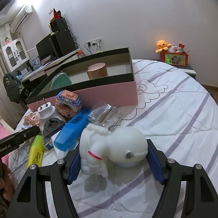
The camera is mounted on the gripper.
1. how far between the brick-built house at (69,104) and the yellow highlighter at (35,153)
I'd say 10.5 cm.
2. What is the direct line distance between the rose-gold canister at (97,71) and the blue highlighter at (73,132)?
Roughly 13.5 cm.
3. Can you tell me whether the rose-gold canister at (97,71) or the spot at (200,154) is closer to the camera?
The spot at (200,154) is closest.
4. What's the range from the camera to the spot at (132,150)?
Its depth is about 8.1 cm.
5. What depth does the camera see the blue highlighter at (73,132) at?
Roughly 12.3 cm.
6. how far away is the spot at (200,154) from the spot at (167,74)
Around 20.9 cm, point to point.
